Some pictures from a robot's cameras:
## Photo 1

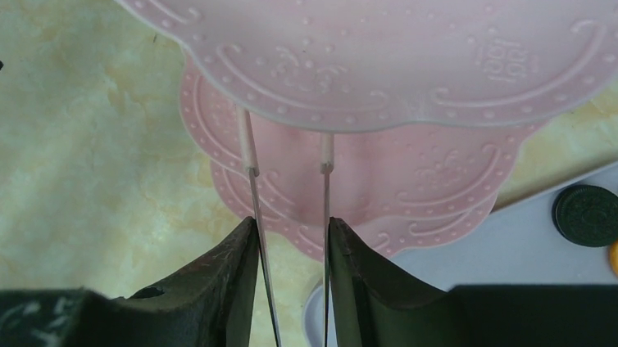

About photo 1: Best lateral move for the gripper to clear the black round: left.
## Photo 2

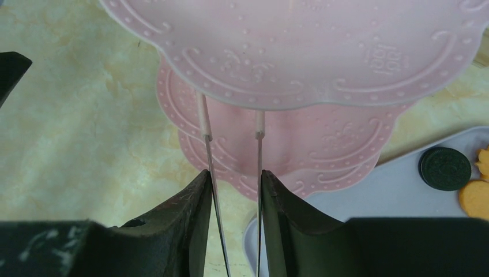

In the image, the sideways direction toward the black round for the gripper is right.
